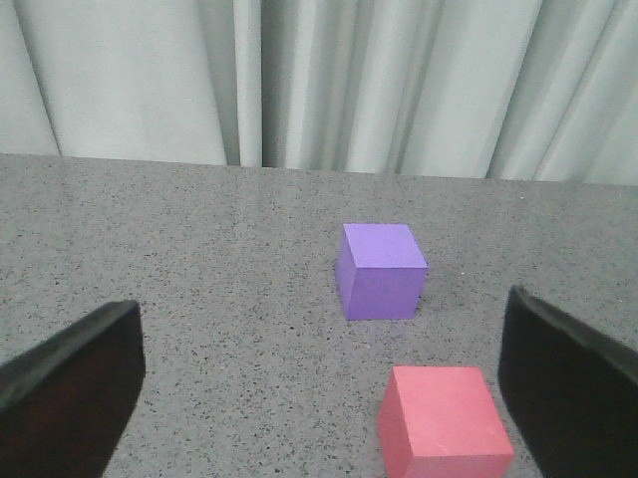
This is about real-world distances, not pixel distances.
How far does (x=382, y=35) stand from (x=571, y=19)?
0.219 metres

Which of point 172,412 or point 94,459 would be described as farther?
point 172,412

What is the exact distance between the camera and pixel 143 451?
12.21 inches

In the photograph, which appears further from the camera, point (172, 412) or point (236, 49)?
point (236, 49)

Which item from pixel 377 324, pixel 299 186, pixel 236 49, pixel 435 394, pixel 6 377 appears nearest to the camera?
pixel 6 377

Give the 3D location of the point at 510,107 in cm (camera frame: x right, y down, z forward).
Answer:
(25.0, -14.4, 64.3)

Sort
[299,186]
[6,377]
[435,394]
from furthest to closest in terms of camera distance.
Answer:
[299,186]
[435,394]
[6,377]

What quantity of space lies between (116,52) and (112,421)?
53.9 centimetres

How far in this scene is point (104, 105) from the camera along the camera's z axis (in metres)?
0.573

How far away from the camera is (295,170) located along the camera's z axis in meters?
0.629

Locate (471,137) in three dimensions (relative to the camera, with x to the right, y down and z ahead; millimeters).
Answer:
(197, -103, 638)

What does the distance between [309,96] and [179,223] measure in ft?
0.726

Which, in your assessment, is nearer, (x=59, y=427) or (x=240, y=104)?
(x=59, y=427)

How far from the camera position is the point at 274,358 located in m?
0.379

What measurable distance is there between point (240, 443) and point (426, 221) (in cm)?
33.2

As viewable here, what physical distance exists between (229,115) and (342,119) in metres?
0.145

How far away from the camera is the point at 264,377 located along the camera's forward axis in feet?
1.196

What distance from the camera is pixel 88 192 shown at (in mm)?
538

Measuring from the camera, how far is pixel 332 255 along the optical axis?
0.493 m

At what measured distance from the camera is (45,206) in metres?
0.509

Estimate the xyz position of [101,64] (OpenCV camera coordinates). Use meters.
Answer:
(-0.243, -0.170, 0.547)

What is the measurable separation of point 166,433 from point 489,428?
0.202 metres

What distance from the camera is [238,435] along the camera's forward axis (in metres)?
0.325
